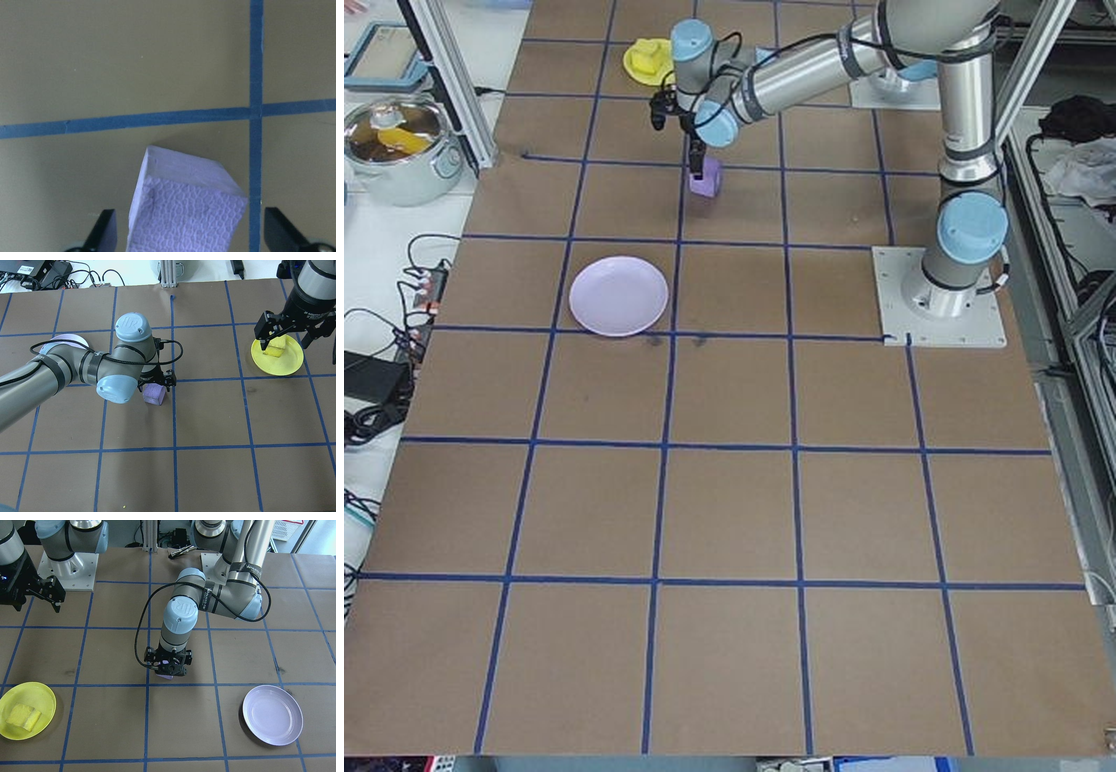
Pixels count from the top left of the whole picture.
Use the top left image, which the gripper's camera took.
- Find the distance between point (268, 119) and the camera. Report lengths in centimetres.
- 18.8 cm
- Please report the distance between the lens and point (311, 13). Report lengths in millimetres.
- 175 mm
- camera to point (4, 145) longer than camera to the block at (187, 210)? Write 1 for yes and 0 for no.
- 1
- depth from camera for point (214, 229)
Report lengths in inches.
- 5.2 in
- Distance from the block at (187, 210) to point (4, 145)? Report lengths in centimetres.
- 14.4 cm
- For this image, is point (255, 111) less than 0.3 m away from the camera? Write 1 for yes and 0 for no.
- 1
